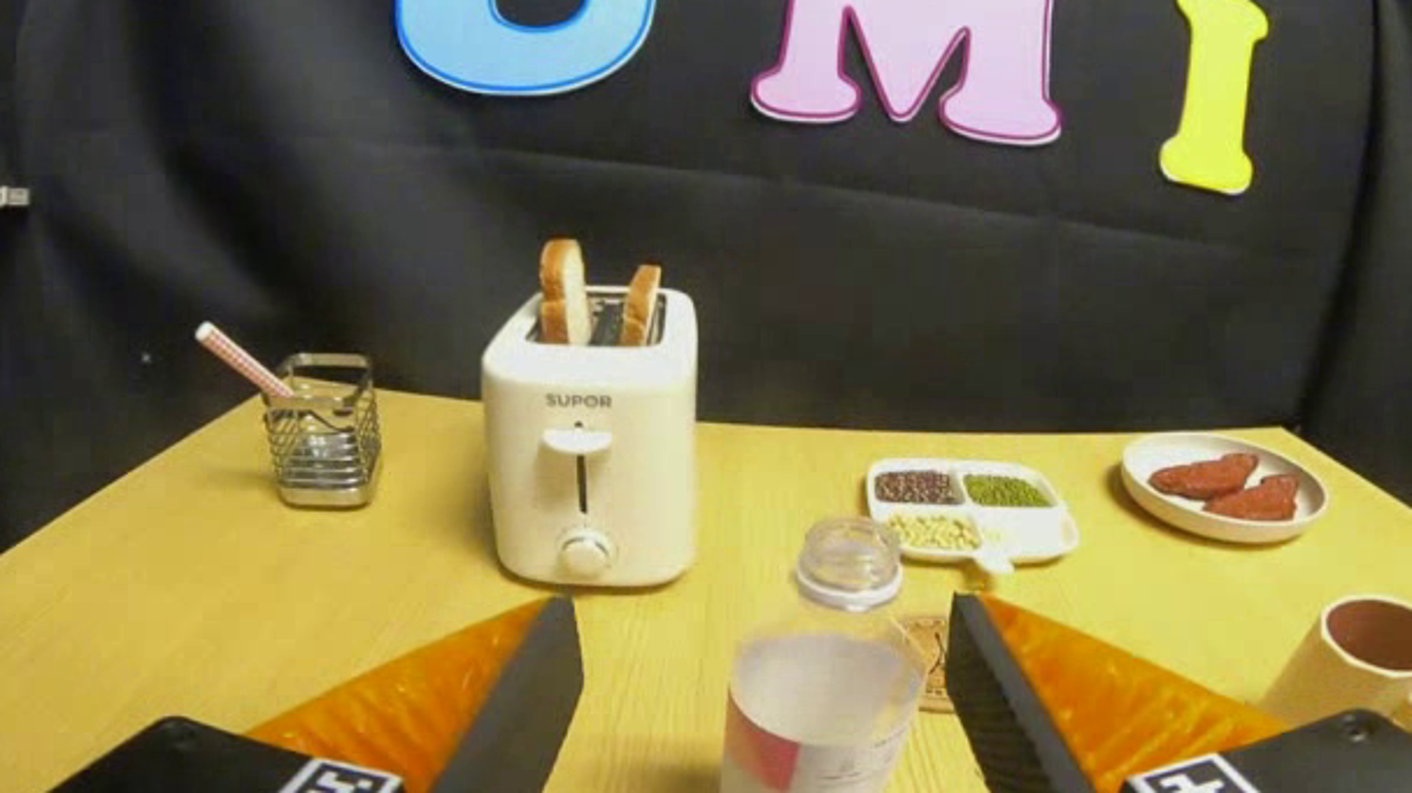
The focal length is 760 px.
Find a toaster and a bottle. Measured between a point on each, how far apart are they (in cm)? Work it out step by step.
Toaster: at (589, 403), depth ≈ 37.6 cm
Bottle: at (826, 666), depth ≈ 18.6 cm
Gap in the image plane ≈ 12.3 cm
Depth gap = 37.6 - 18.6 = 19.0 cm
Total distance = √(gap in the image plane² + depth gap²) = √(12.3² + 19.0²) = 22.6 cm
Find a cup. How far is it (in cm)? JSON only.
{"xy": [1375, 647], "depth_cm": 26.0}
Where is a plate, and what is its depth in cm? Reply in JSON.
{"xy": [1189, 445], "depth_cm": 66.1}
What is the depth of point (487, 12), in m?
0.67
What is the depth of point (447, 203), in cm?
69.1
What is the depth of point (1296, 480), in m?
0.58
